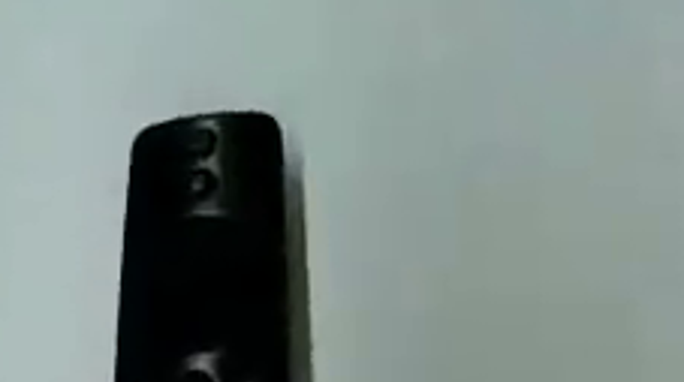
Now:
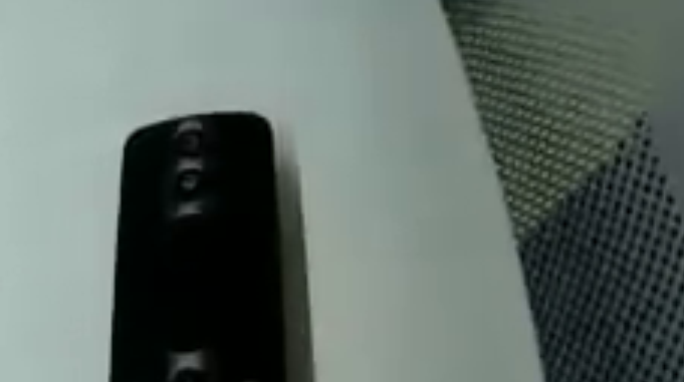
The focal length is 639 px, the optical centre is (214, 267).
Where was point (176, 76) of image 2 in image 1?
[683, 98]
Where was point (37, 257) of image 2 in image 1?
[644, 242]
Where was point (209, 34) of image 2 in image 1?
out of view
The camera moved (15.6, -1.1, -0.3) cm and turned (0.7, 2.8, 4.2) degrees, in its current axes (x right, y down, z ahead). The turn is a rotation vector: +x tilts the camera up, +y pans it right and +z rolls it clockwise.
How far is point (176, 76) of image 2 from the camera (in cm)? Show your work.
Same point in image 1: (683, 98)
Lens distortion: too large to triangulate
Depth: about 17.8 cm
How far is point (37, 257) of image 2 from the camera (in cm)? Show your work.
Same point in image 1: (644, 242)
Lens distortion: too large to triangulate
Depth: about 15.7 cm
